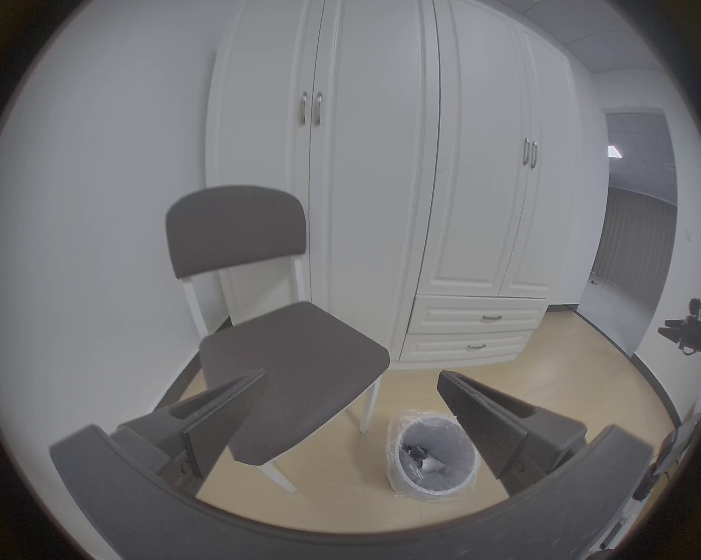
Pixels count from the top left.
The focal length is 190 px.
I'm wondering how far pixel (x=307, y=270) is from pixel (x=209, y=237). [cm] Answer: 35.3
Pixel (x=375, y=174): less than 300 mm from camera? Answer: no
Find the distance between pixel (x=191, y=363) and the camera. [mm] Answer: 709
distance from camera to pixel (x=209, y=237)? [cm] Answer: 38.0
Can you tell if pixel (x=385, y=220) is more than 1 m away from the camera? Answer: no
